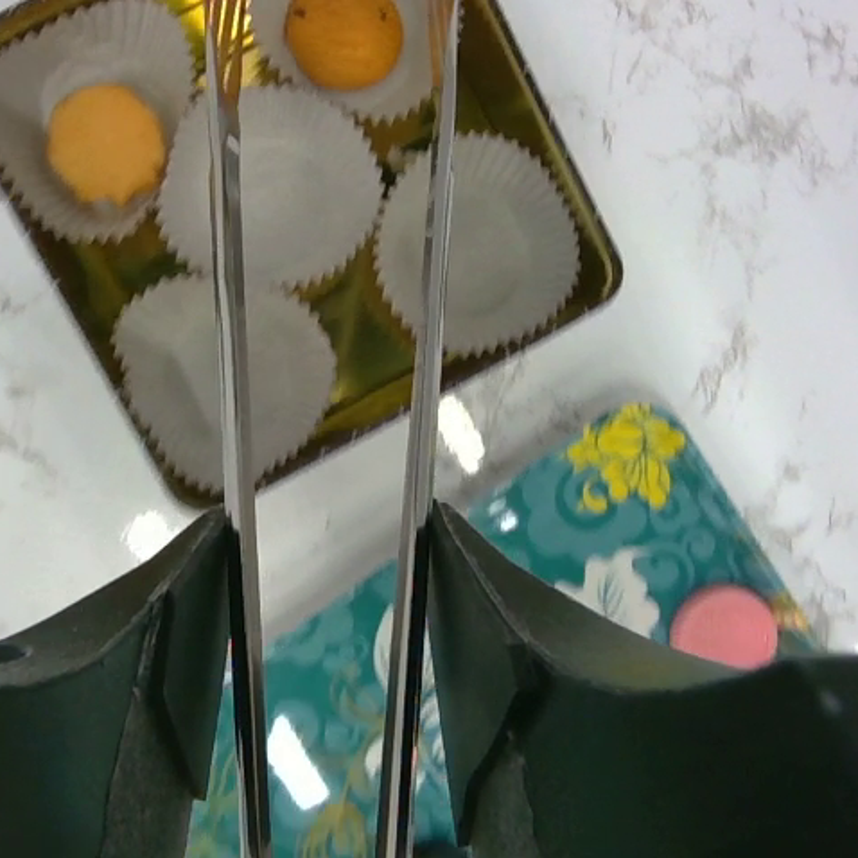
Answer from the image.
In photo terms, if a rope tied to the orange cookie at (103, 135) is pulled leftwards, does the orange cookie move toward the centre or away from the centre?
Away from the centre.
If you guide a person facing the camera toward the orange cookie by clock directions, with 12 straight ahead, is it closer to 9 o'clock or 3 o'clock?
3 o'clock.
